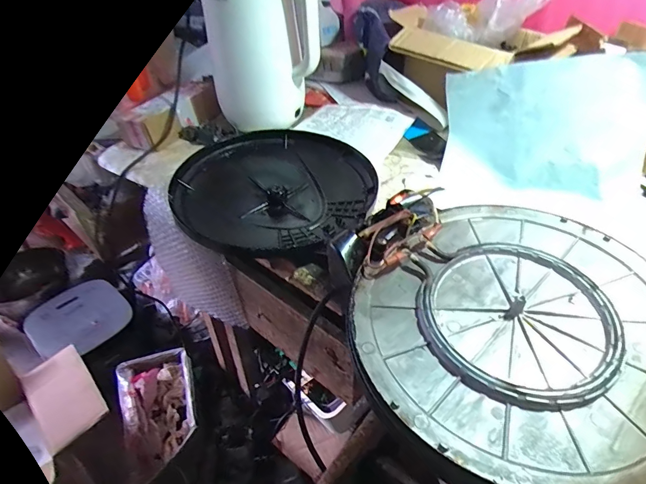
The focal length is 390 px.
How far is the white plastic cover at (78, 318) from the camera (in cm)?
111.8
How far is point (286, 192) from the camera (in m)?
0.537
